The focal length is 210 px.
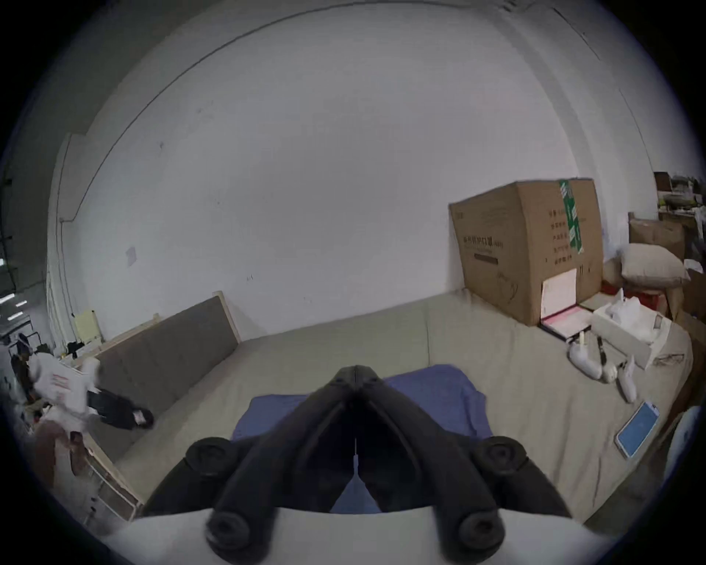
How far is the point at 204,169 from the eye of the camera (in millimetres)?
1071

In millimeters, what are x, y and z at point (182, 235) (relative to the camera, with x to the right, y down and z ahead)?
(-1248, -349, 1178)

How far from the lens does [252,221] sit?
1138mm

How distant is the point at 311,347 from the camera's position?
3.089 feet

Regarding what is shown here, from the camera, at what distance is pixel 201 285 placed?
124.8 centimetres

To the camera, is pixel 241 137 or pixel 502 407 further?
pixel 241 137

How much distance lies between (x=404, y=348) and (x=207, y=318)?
3.618 feet

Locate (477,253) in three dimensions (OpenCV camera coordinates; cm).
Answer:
(60.1, -14.0, 88.5)

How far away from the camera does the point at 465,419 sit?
345 mm

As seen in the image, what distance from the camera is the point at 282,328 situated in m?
1.269

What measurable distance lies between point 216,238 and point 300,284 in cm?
66.5

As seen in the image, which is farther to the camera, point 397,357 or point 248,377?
point 248,377

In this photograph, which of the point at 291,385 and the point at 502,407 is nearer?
the point at 502,407

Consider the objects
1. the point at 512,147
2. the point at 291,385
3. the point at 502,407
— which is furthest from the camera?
the point at 512,147

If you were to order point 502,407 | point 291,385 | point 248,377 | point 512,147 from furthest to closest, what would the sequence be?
point 512,147 > point 248,377 > point 291,385 > point 502,407

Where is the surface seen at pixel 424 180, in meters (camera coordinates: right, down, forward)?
(0.402, -0.570, 1.036)

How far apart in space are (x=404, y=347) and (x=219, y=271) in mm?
1228

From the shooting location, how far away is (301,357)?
0.858 metres

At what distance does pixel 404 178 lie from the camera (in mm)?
1042

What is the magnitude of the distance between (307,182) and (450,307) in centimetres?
100.9

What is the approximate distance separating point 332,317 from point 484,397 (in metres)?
0.957

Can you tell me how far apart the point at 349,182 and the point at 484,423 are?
3.828 ft

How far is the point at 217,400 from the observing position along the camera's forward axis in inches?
24.51
